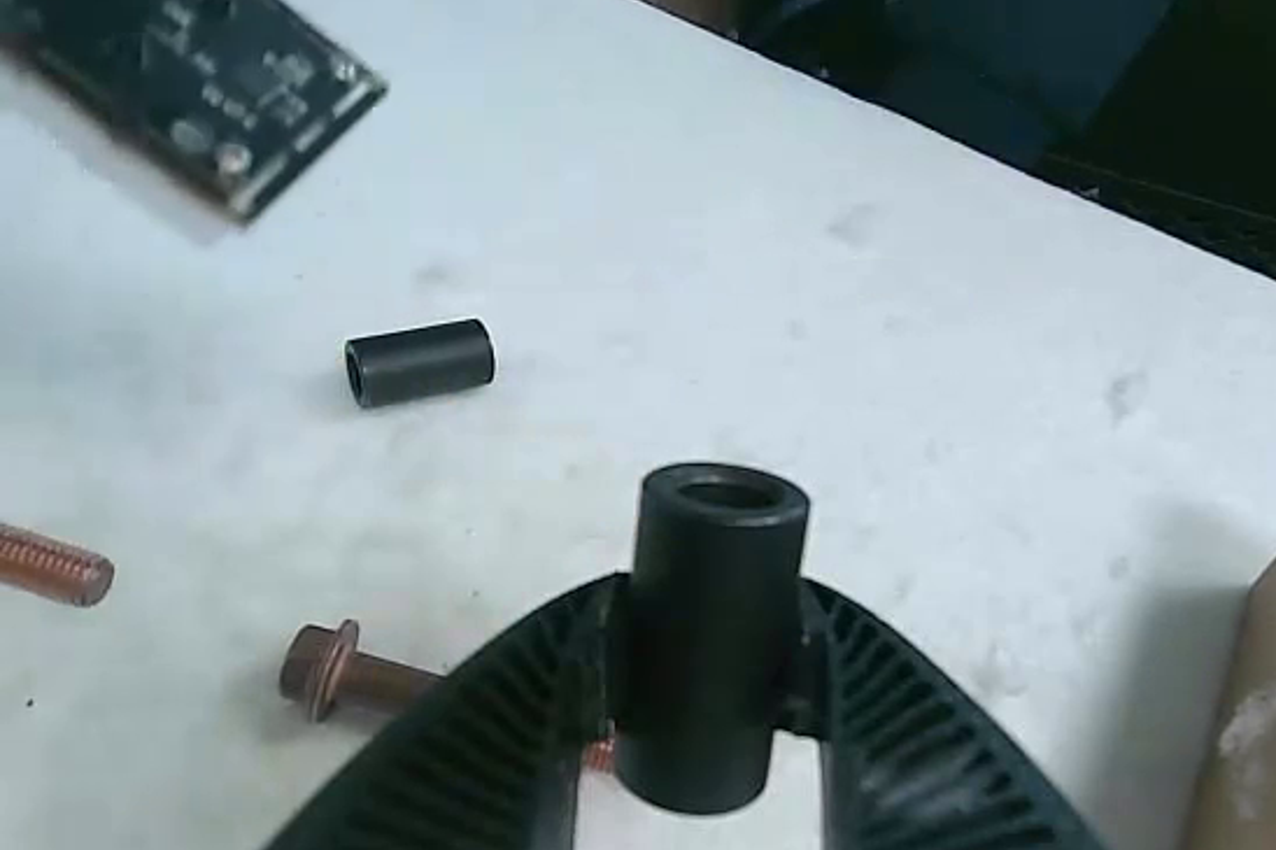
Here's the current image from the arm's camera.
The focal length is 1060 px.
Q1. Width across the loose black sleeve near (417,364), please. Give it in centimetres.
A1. Around 1.7 cm across.

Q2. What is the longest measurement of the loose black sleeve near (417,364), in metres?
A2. My estimate is 0.035 m.

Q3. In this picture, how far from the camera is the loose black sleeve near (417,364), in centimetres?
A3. Depth: 26.1 cm.

